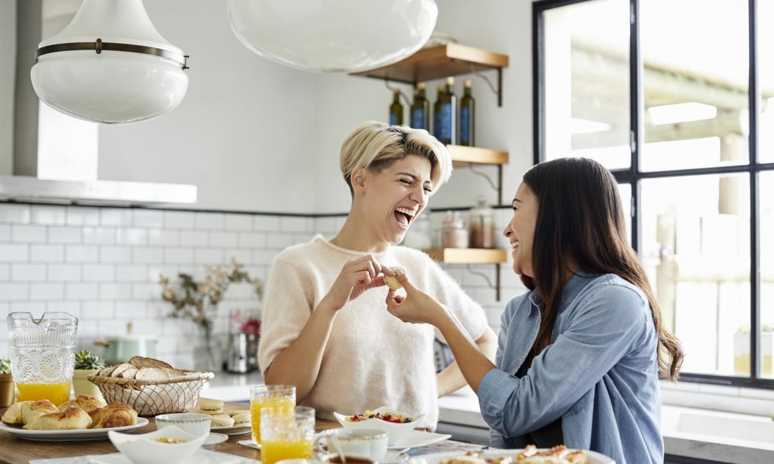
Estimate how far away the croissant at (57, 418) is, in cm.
196.8
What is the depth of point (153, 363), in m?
2.357
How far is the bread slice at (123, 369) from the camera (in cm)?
227.2
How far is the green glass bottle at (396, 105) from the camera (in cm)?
461.7
